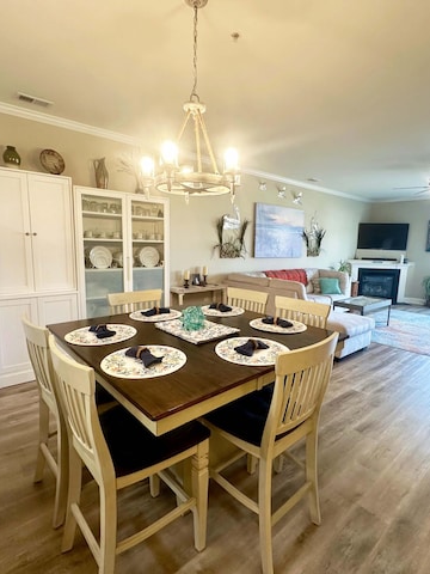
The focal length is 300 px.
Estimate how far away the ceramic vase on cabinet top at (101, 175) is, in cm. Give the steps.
Edge pixels: (99, 157), (102, 189)
Real size ≈ 34.3 cm
Size in pixels = √((102 − 99)² + (189 − 157)²) = 32 px
Distance = focal length × real size / size in pixels = 300 × 34.3 / 32 = 321.6 cm
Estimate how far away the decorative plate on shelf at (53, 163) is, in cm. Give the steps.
Edge pixels: (39, 162), (65, 162)
Real size ≈ 25.8 cm
Size in pixels = 65 − 39 = 26 px
Distance = focal length × real size / size in pixels = 300 × 25.8 / 26 = 297.7 cm
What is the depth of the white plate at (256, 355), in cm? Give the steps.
Edge pixels: (214, 348), (289, 350)
Real size ≈ 39.6 cm
Size in pixels = √((289 − 214)² + (350 − 348)²) = 75 px
Distance = focal length × real size / size in pixels = 300 × 39.6 / 75 = 158.4 cm
